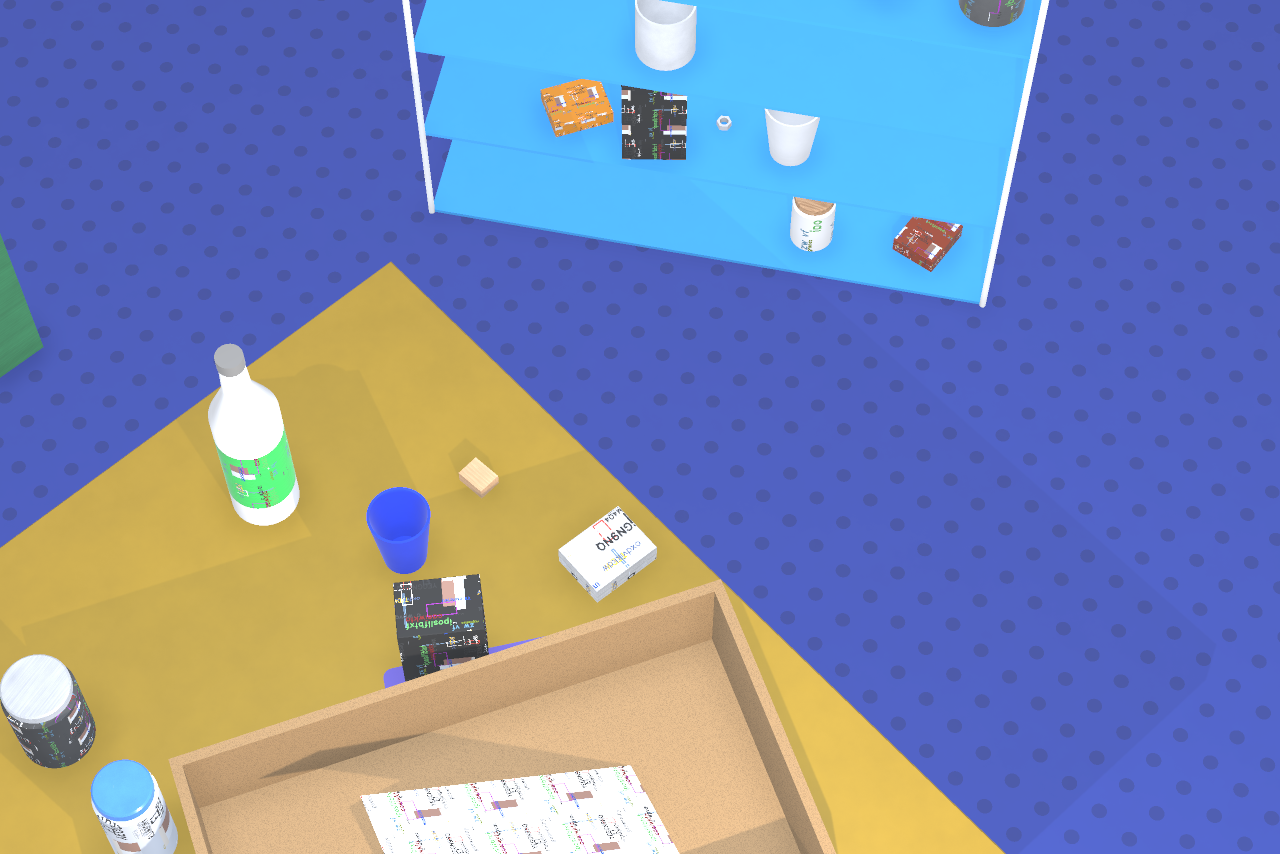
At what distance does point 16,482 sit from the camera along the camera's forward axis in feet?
12.442

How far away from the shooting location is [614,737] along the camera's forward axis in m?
2.783

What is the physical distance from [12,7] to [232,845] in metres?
1.969

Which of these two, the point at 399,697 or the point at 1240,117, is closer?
the point at 399,697

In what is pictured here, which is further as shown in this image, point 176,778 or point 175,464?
point 175,464

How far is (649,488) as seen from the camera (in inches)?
149.02

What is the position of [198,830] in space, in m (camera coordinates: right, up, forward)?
(-0.442, -0.404, 2.608)

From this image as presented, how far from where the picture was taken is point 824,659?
3648 mm

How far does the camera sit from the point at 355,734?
107.31 inches

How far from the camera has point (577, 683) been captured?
2815 millimetres

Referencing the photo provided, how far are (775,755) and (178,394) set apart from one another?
149.0cm

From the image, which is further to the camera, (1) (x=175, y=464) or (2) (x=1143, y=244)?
(2) (x=1143, y=244)

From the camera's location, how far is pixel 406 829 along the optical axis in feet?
8.604

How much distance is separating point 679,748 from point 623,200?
1434 mm

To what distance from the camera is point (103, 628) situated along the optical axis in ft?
9.358

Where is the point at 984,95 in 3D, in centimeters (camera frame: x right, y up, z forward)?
(48.1, 46.3, 363.6)

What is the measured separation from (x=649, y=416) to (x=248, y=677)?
1.149 metres

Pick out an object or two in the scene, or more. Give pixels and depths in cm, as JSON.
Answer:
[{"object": "block", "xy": [478, 477], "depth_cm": 292.7}]
